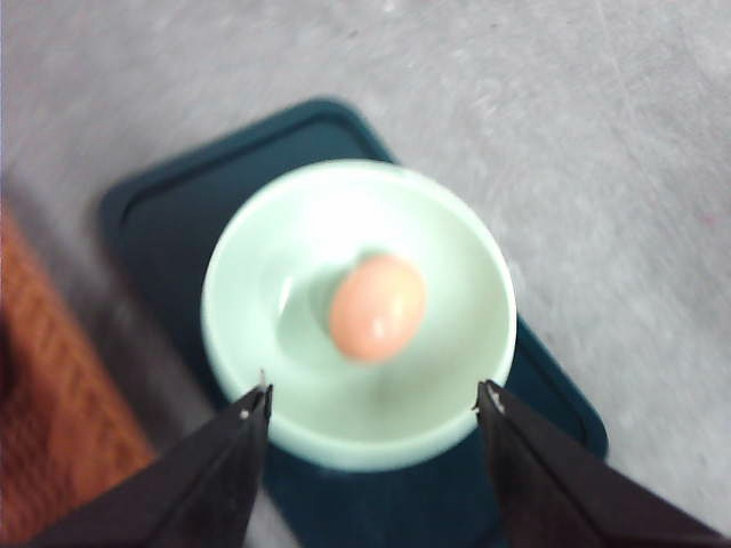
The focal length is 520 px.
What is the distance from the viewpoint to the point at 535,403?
0.939 feet

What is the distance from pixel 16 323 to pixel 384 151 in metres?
0.213

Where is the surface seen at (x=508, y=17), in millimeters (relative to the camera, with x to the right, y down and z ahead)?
(98, -195, 398)

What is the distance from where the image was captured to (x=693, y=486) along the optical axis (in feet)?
0.955

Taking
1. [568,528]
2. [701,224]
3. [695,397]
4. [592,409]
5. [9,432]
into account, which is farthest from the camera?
[701,224]

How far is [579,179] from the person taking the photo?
35.5 cm

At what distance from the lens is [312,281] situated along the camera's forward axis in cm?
27.9

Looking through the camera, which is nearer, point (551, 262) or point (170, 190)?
point (170, 190)

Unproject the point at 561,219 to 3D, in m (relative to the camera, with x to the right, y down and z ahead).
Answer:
(0.118, -0.035, 0.340)

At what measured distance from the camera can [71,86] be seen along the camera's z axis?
1.000 ft

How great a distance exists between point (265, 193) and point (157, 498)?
175mm

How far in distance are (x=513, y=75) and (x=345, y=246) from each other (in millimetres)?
198

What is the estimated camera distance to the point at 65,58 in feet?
1.020

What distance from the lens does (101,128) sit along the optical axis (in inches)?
11.76

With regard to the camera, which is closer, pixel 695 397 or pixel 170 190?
pixel 170 190

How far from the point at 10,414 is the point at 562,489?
242 mm

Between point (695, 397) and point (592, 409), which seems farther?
point (695, 397)

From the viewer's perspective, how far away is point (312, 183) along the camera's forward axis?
0.248 meters

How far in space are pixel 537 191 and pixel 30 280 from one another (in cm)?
28.5

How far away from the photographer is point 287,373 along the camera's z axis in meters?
0.248

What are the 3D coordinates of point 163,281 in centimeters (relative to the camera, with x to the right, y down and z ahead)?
(-11.3, 0.4, 27.1)

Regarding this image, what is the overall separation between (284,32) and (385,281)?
7.57 inches

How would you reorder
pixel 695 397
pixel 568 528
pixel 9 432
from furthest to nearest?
pixel 695 397 → pixel 9 432 → pixel 568 528
